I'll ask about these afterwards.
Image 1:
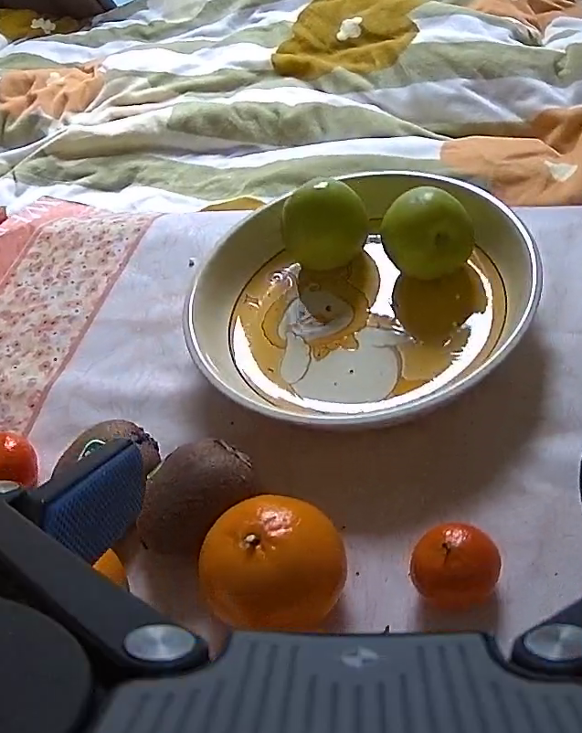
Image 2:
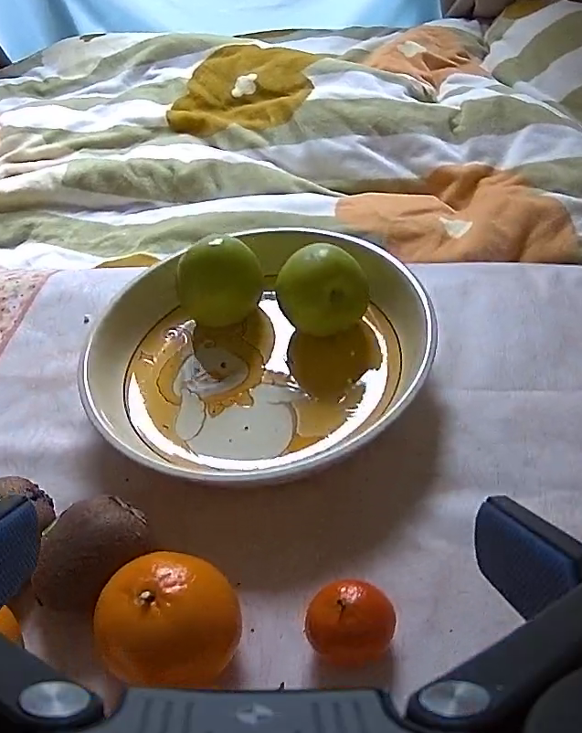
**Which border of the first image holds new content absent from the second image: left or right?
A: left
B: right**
A

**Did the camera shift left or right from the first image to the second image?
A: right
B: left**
A

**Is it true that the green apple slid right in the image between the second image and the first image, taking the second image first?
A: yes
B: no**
A

